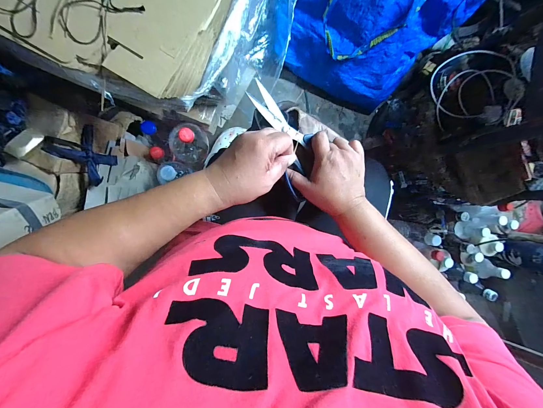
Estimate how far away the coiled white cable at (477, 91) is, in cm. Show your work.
Edge pixels: (428, 89), (525, 89)
Real size ≈ 23.2 cm
Apparent size = 525 − 428 = 97 px
Focal length ≈ 240 px
Depth = focal length × real size / apparent size = 240 × 23.2 / 97 = 57.4 cm
